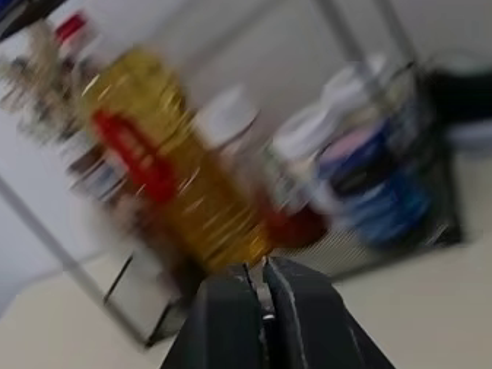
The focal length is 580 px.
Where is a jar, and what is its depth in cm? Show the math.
Location: (227, 126)
Edges: (214, 100), (306, 245)
Size in the image = √((306 − 214)² + (245 − 100)²) = 172 px
True size ≈ 15.0 cm
Depth = focal length × true size / size in the image = 580 × 15.0 / 172 = 50.6 cm
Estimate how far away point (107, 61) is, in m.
0.500
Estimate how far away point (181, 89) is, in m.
0.499
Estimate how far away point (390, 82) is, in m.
0.444
